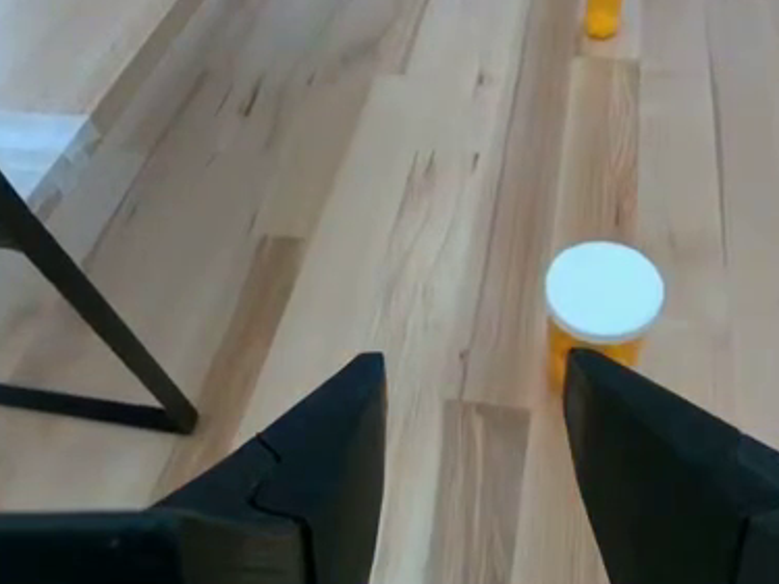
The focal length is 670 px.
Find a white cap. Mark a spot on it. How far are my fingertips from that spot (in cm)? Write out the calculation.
Where the fingertips would meet: pixel (474, 381), depth ≈ 11.0 cm
White cap: pixel (601, 281), depth ≈ 26.3 cm
Forward = object depth - fingertip depth = 26.3 - 11.0 = 15.3 cm
Right of the fingertips ≈ 6.4 cm
Down from the fingertips ≈ -1.2 cm
Total distance = √(forward² + right² + down²) = √(15.3² + 6.4² + (-1.2)²) = 16.6 cm
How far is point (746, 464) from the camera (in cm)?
6.7
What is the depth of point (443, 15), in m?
0.505
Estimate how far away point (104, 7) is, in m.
0.273
